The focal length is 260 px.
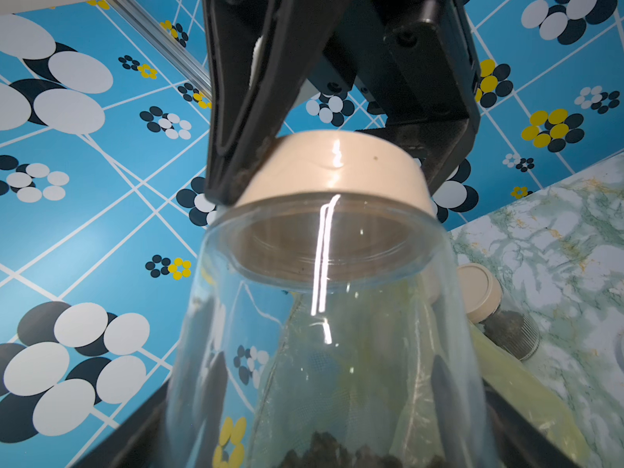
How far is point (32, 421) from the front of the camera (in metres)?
0.331

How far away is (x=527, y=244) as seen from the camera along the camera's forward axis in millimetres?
468

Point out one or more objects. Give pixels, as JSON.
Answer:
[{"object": "moldy tea leaves", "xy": [337, 456]}]

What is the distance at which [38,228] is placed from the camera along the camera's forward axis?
0.391m

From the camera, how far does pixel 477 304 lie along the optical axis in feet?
1.107

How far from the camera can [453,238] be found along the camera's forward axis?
624 millimetres

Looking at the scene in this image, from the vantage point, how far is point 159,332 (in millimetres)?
435

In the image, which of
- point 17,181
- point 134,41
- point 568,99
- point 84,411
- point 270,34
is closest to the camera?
point 270,34

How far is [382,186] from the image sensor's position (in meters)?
0.064

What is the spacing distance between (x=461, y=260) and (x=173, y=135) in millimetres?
677

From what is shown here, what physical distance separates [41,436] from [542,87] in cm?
87.8

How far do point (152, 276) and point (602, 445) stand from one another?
0.620 metres

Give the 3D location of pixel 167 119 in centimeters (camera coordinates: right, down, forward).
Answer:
(-31.6, -23.8, 57.5)

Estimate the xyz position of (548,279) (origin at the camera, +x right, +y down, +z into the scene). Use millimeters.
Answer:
(377, 67, 408)

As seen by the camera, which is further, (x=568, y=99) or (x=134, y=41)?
(x=134, y=41)

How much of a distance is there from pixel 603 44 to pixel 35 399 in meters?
0.919

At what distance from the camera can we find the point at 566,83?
429mm

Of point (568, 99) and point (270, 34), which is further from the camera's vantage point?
point (568, 99)
